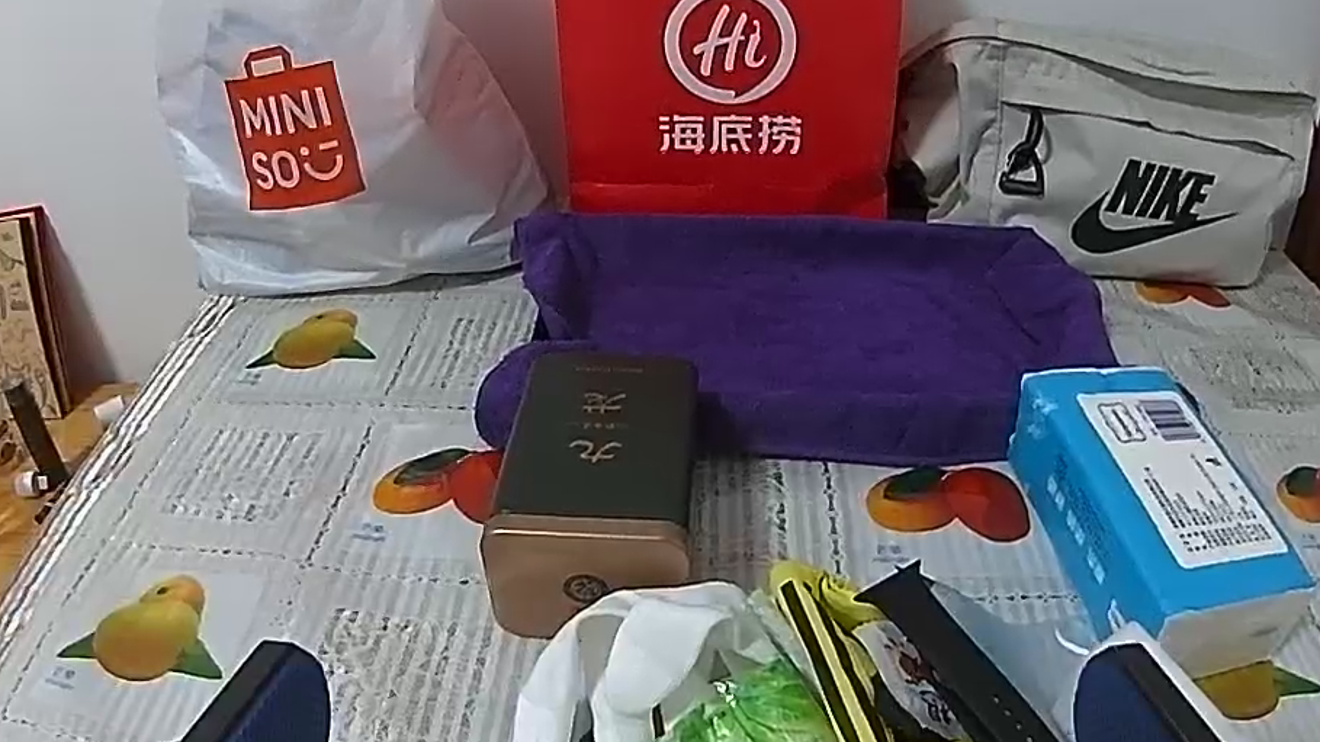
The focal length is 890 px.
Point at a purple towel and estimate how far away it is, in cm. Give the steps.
Position in the image: (835, 340)
Opposite edges: (539, 326), (1111, 352)
Apparent span = √((1111 - 539)² + (352 - 326)²) = 573 px
Real span ≈ 33.4 cm
Distance = focal length · real span / apparent span = 890 · 33.4 / 573 = 51.9 cm
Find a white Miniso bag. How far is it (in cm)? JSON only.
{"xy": [343, 137], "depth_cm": 49.2}
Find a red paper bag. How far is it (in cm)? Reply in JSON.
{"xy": [731, 6], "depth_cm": 53.7}
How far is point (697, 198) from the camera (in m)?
0.616
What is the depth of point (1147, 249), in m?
0.609
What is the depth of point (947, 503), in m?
0.434
